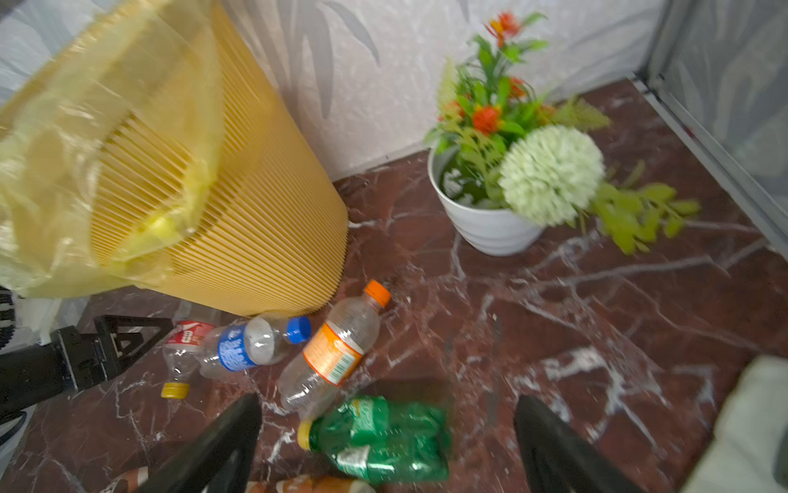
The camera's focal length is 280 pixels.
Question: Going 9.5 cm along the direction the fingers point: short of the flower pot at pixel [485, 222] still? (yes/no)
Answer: yes

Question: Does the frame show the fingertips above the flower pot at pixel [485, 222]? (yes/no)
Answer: no

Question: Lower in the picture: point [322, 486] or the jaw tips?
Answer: point [322, 486]

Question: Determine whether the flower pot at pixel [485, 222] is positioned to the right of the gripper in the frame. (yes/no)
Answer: yes

